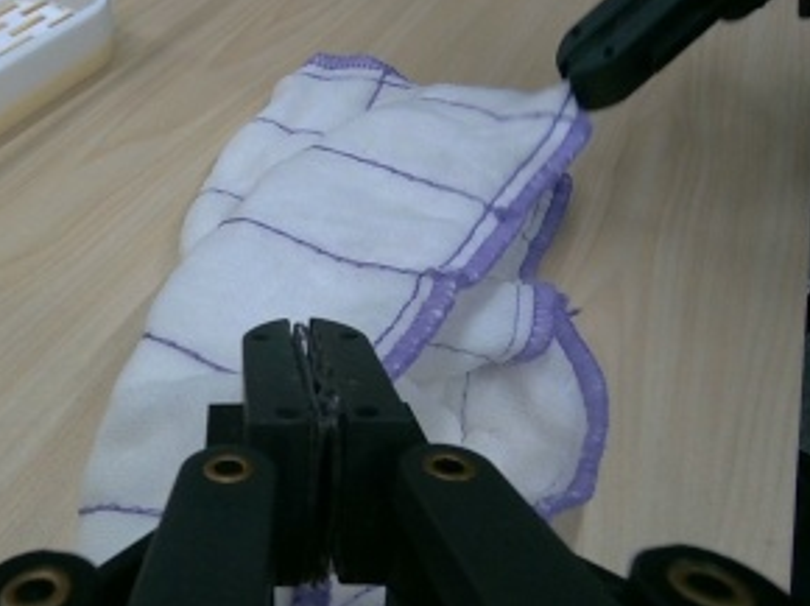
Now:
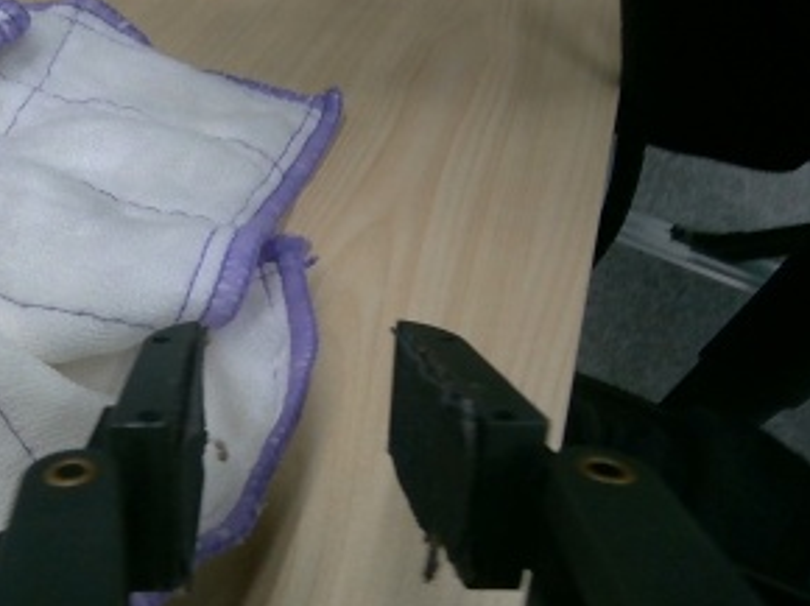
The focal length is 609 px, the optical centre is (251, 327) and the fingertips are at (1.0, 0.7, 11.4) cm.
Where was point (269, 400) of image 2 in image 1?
[573, 416]
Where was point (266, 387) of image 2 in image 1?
[567, 405]
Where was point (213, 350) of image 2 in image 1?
[516, 374]
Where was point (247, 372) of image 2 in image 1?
[549, 392]
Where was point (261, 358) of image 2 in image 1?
[558, 383]
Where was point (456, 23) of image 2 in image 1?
[652, 108]
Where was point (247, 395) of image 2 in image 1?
[553, 409]
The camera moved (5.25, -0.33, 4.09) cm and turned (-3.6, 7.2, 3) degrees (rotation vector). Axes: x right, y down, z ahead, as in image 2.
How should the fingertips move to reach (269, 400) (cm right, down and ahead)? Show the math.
Match in image 1: (573, 416)
Lens distortion: small
Without the rotation = (573, 416) rotated by (3.6, -7.2, -3) degrees = (482, 359)
Shift in x = 482 − 269 = 213 px
Pixels from centre = 482 − 251 = 231 px
Depth = (focal length × move right − pixels from centre × move ahead) ÷ shift = (609 × 5.25 − 231 × 4.09) ÷ 213 = (3197.25 − 944.79) ÷ 213 = 2252.46 ÷ 213 = 10.6 cm
Right of the camera = (x − centre x) × depth ÷ focal length = (269 − 251) × 10.6 ÷ 609 = 0.3 cm
Down from the camera = (y − centre y) × depth ÷ focal length = (400 − 327) × 10.6 ÷ 609 = 1.3 cm
Offset = (right, down, depth) − fingertips = (0.3, 1.3, 10.6) − (1.0, 0.7, 11.4) = (-0.7, 0.6, -0.8) cm
Between the fingers? yes
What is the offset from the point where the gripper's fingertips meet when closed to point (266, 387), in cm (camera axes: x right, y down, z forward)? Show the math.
Match in image 1: (567, 405)
Lens distortion: small
Without the rotation = (567, 405) rotated by (3.6, -7.2, -3) degrees = (476, 349)
Shift in x = 476 − 266 = 210 px
Pixels from centre = 476 − 251 = 225 px
Depth = (focal length × move right − pixels from centre × move ahead) ÷ shift = (609 × 5.25 − 225 × 4.09) ÷ 210 = (3197.25 − 920.25) ÷ 210 = 2277 ÷ 210 = 10.8 cm
Right of the camera = (x − centre x) × depth ÷ focal length = (266 − 251) × 10.8 ÷ 609 = 0.3 cm
Down from the camera = (y − centre y) × depth ÷ focal length = (387 − 327) × 10.8 ÷ 609 = 1.1 cm
Offset = (right, down, depth) − fingertips = (0.3, 1.1, 10.8) − (1.0, 0.7, 11.4) = (-0.7, 0.4, -0.6) cm
Between the fingers? yes
